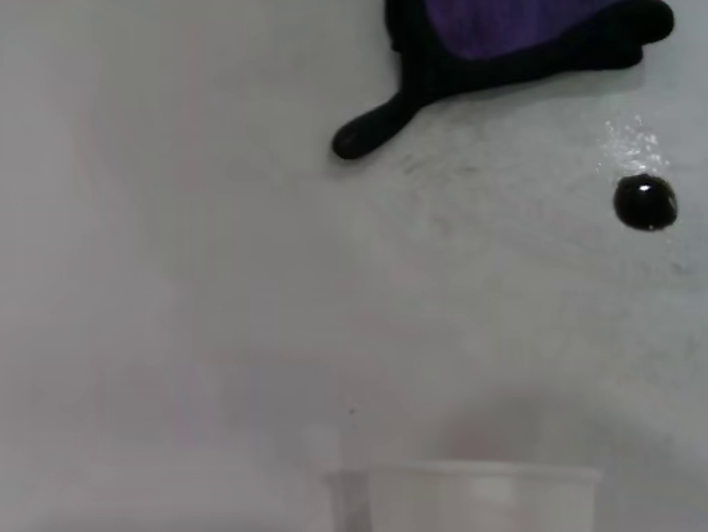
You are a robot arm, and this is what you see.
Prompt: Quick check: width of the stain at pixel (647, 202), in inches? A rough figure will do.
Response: ~1 inch.

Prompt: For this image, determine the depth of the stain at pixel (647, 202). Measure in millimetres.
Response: ~330 millimetres.

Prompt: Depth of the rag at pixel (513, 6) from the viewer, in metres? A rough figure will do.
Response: ~0.36 metres.

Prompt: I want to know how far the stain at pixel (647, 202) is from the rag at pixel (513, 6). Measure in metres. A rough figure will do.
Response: ~0.10 metres.

